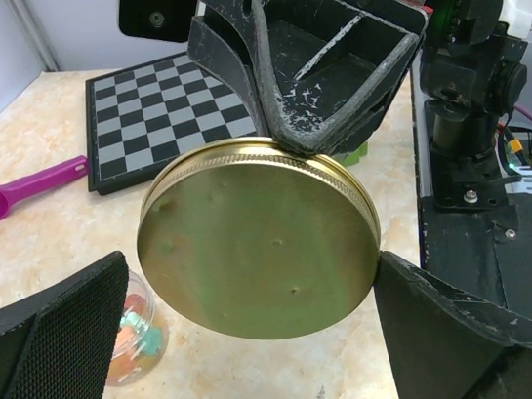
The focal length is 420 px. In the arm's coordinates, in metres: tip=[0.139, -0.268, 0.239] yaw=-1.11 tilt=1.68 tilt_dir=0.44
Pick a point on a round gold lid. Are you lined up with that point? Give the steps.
Round gold lid: pixel (262, 231)
Going straight down, the gripper lands at: (249, 262)
Error right in the image ~ 0.008 m
Error up in the image ~ -0.005 m, after correcting for the viewing angle (in raw pixels, the point is above the landing spot)
Image right, in the arm's axes = (cos(yaw), sin(yaw)) = (cos(-1.11), sin(-1.11)) = (0.445, -0.896)
Image up, in the arm's axes = (-sin(yaw), cos(yaw)) = (0.896, 0.445)
Move = error right * image right + error up * image up = 0.008 * (0.445, -0.896) + (-0.005) * (0.896, 0.445) = (-0.001, -0.009) m
Target = tip + move = (0.139, -0.268) + (-0.001, -0.009) = (0.138, -0.277) m
Length of the move = sqrt((-0.001)**2 + (-0.009)**2) = 0.009 m
Lined up (within 0.02 m)? 0.009 < 0.02, so yes
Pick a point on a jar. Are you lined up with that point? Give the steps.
Jar: pixel (141, 343)
Going straight down, the gripper lands at: (249, 262)
Error right in the image ~ -0.132 m
Error up in the image ~ 0.081 m, after correcting for the viewing angle (in raw pixels, the point is below the landing spot)
Image right, in the arm's axes = (cos(yaw), sin(yaw)) = (cos(-1.11), sin(-1.11)) = (0.445, -0.896)
Image up, in the arm's axes = (-sin(yaw), cos(yaw)) = (0.896, 0.445)
Move = error right * image right + error up * image up = -0.132 * (0.445, -0.896) + 0.081 * (0.896, 0.445) = (0.014, 0.154) m
Target = tip + move = (0.139, -0.268) + (0.014, 0.154) = (0.153, -0.114) m
Length of the move = sqrt(0.014**2 + 0.154**2) = 0.155 m
Lined up (within 0.02 m)? 0.155 >= 0.02, so no
